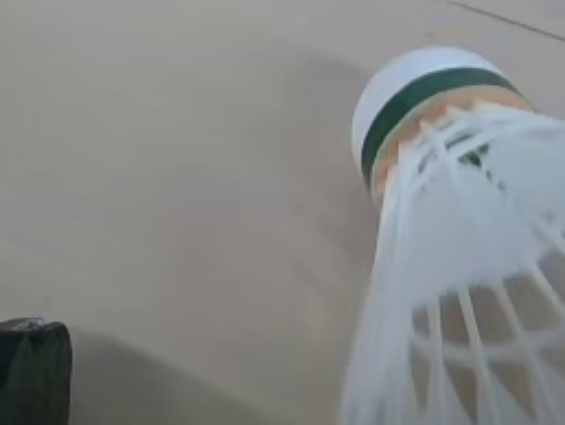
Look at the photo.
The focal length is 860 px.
Q: How far back from the lens is the spot at pixel (550, 388)?
A: 107 millimetres.
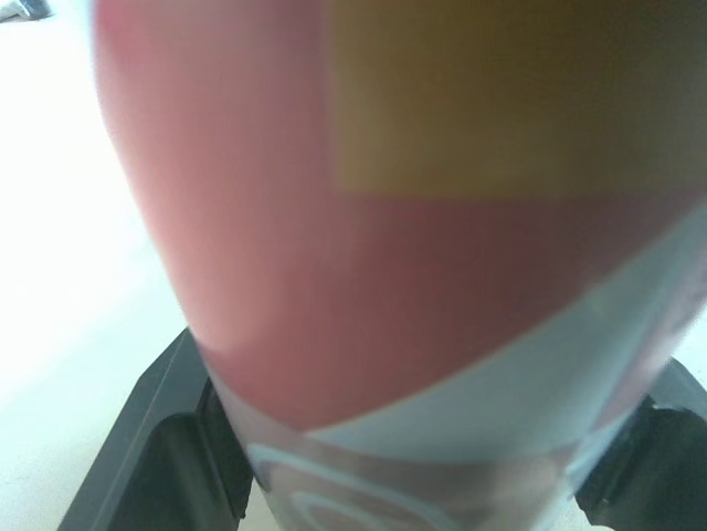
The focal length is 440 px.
Q: How far back from the lens is the spot at pixel (166, 378)?
A: 65 millimetres.
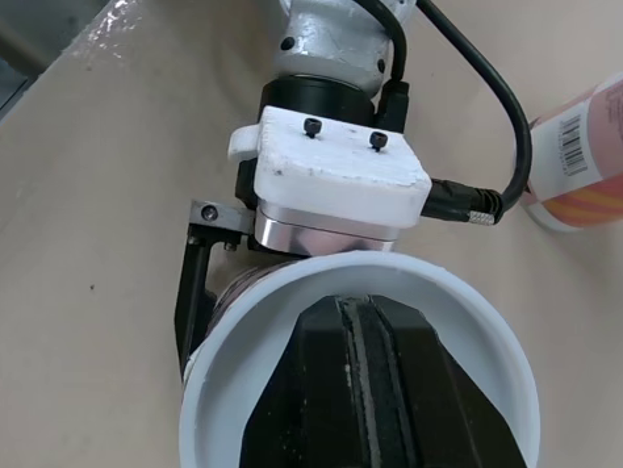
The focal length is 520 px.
Q: How far back from the lens is the spot at pixel (507, 266)?
A: 265 millimetres.
